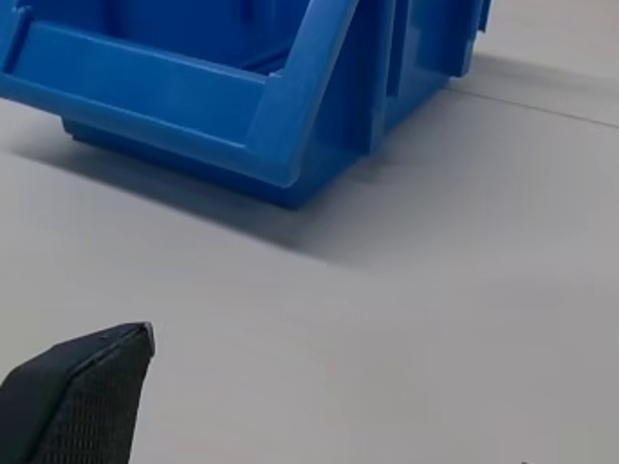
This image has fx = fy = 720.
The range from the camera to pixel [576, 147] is 27.4 cm.
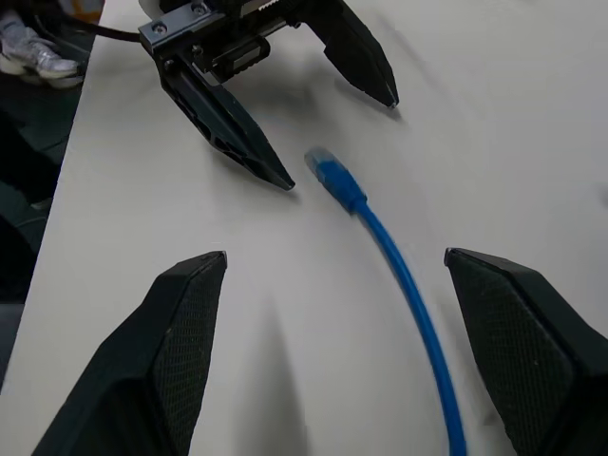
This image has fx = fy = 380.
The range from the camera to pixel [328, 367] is 13.8 cm.
